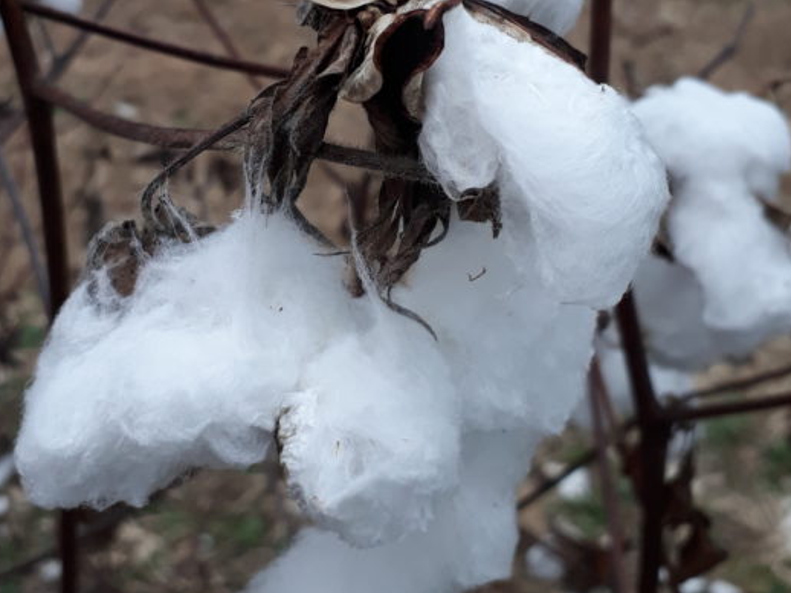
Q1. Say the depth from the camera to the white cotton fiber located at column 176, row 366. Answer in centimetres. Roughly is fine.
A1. Close to 30 centimetres.

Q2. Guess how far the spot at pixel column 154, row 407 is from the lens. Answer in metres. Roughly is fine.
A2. Its depth is about 0.29 metres.

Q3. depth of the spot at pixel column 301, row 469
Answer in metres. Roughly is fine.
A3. I'd estimate 0.29 metres.

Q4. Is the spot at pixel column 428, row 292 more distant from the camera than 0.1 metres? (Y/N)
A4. Y

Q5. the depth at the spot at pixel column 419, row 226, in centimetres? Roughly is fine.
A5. The spot at pixel column 419, row 226 sits about 30 centimetres away.

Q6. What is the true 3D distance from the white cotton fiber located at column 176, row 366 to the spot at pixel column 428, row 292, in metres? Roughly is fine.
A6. Looks like 0.04 metres.

